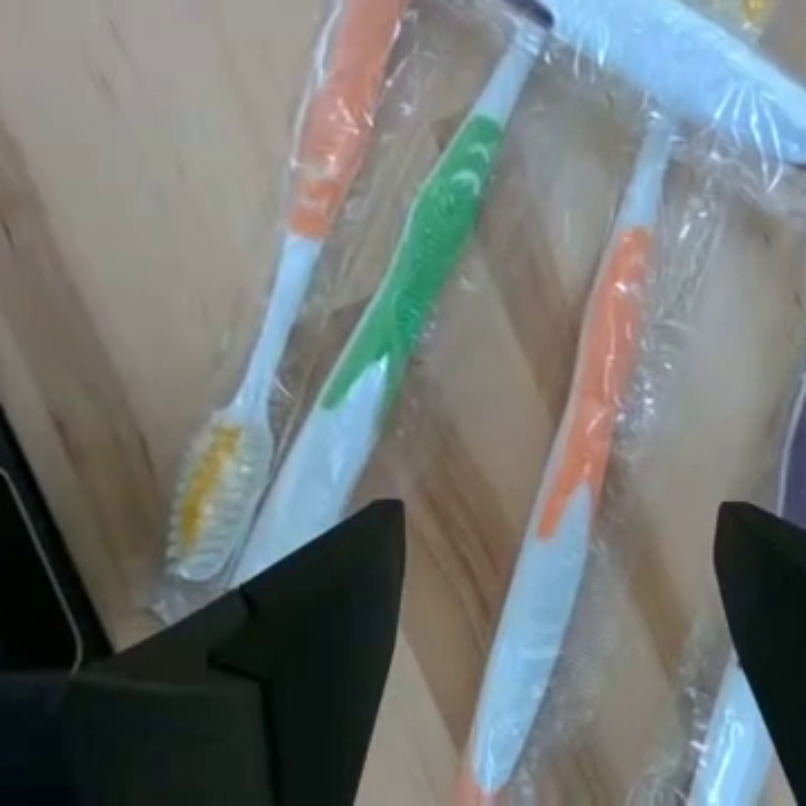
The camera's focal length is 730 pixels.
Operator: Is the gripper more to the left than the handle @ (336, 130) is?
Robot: No.
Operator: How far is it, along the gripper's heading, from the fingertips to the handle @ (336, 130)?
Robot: 5.0 cm.
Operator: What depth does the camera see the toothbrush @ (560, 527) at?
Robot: 13.9 cm.
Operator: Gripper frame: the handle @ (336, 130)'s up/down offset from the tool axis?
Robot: Up 5.6 cm.
